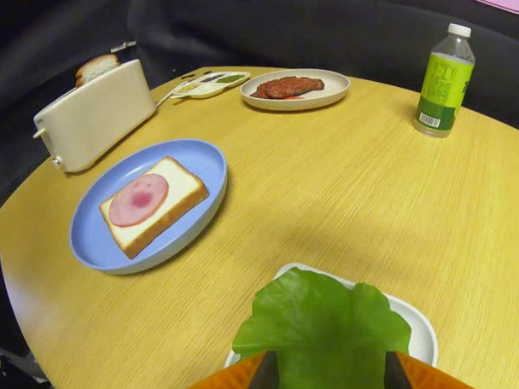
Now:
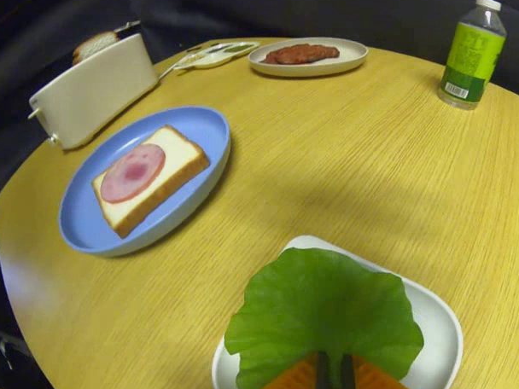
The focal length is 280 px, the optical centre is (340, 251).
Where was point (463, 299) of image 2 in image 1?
[431, 307]
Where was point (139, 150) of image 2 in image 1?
[144, 179]
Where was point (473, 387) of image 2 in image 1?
hidden
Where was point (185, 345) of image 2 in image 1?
[190, 352]
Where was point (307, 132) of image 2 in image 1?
[294, 165]
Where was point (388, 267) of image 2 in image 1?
[366, 283]
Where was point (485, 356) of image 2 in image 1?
[455, 356]
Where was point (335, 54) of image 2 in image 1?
[321, 86]
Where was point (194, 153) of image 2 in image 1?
[194, 184]
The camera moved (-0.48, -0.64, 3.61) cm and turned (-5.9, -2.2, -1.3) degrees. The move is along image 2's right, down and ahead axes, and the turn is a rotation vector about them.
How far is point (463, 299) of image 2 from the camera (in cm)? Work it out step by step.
Match in image 1: (431, 307)
Lens distortion: too large to triangulate
Depth ≈ 19.0 cm
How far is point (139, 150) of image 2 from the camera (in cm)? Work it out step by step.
Match in image 1: (144, 179)
Lens distortion: too large to triangulate
Depth ≈ 21.6 cm
